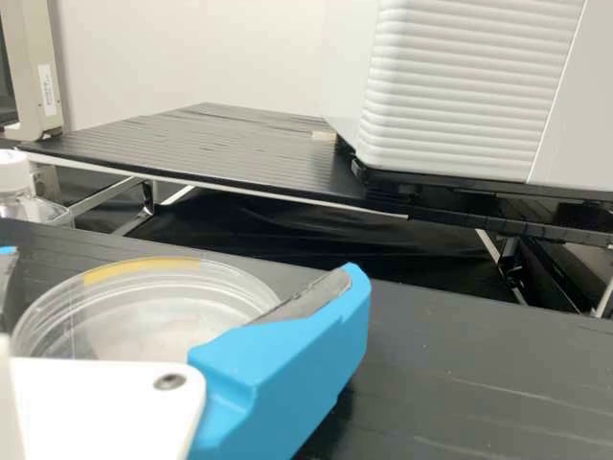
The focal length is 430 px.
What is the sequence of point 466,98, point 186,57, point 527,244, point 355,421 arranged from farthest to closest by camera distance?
1. point 186,57
2. point 527,244
3. point 466,98
4. point 355,421

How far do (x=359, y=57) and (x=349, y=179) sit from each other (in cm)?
12.4

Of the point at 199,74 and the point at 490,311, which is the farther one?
the point at 199,74

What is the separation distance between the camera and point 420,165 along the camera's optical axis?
322 millimetres

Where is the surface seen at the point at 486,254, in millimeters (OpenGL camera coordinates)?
(302, -42, -727)

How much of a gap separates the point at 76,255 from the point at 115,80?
965mm

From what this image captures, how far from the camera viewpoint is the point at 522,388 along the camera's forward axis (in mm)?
171

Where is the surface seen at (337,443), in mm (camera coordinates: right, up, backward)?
(10, -69, -139)

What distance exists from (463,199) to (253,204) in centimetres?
50.5

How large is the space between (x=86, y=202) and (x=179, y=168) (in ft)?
0.715

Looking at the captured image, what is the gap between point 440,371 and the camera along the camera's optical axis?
176 mm

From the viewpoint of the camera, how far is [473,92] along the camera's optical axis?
301 millimetres

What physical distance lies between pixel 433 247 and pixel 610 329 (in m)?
0.526

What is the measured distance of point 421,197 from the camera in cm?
40.6

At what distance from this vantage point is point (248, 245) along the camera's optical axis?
0.682 meters

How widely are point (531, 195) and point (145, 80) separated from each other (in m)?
0.965

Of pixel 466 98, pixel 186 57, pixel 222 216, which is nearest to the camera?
pixel 466 98

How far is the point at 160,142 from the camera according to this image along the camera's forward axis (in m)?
0.530

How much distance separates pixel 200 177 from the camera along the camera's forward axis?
0.412 m

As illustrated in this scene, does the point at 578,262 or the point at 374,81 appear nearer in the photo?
the point at 374,81

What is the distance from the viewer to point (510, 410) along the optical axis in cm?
15.9

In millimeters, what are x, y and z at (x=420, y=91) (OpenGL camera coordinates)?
(80, 96, -301)

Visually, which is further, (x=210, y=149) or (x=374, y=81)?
(x=210, y=149)
